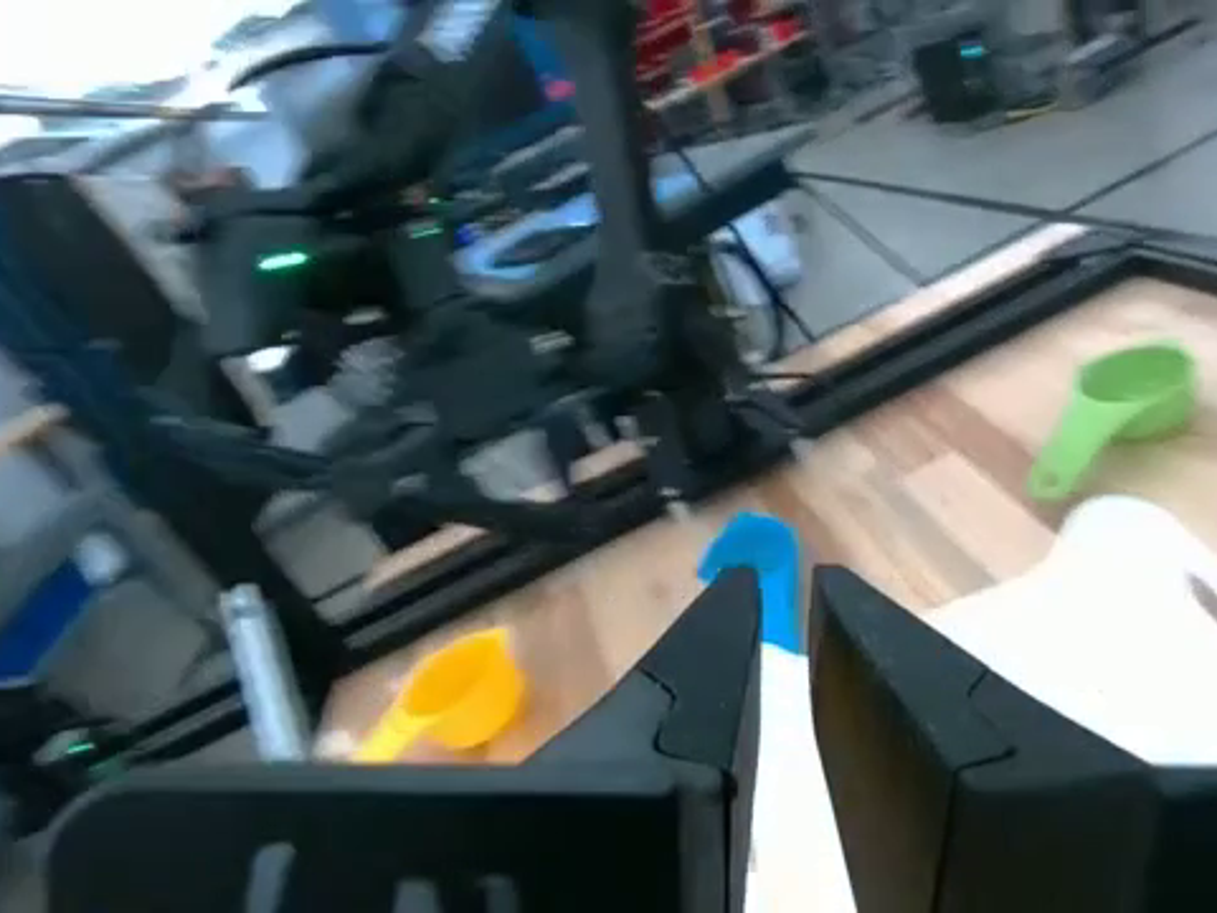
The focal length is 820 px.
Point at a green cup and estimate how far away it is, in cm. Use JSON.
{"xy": [1109, 409], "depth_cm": 47.2}
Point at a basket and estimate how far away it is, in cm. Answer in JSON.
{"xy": [1154, 637], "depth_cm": 34.2}
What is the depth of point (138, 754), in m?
0.65
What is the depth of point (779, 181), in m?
1.09
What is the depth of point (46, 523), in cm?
268.2
